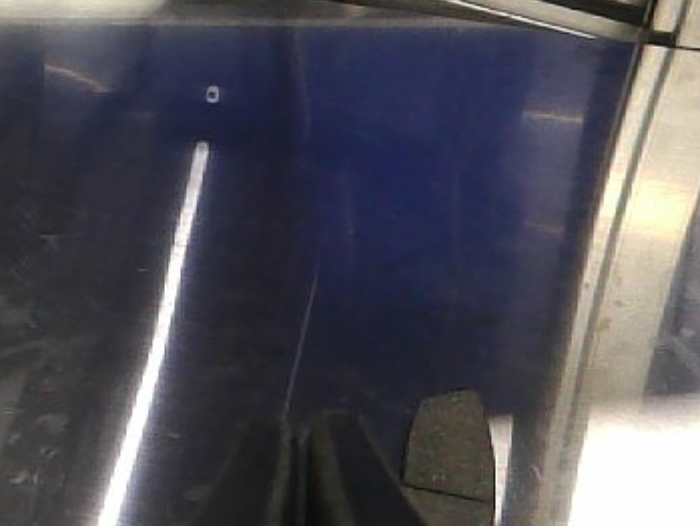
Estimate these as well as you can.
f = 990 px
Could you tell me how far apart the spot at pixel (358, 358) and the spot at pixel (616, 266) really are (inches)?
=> Looks like 5.4in.
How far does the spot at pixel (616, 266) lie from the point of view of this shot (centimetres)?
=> The spot at pixel (616, 266) sits about 46.9cm away.
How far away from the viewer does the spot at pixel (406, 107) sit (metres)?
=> It's roughly 0.558m from the lens.
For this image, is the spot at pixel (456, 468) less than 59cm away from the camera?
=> yes
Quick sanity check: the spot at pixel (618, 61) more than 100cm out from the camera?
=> no
